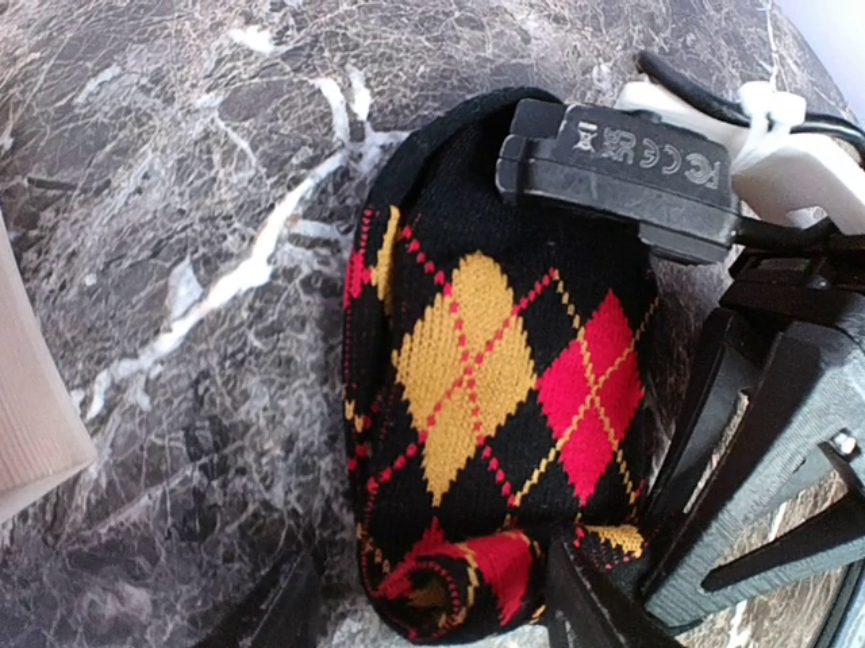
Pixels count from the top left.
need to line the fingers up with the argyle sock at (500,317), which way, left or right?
Hmm, right.
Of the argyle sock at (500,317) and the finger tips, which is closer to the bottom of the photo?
The finger tips are closer to the bottom edge than the argyle sock at (500,317).
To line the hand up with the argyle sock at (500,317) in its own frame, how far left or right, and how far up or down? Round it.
The gripper should go 0.02 m to the right and 0.05 m up.
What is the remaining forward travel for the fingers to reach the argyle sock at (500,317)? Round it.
0.03 m.
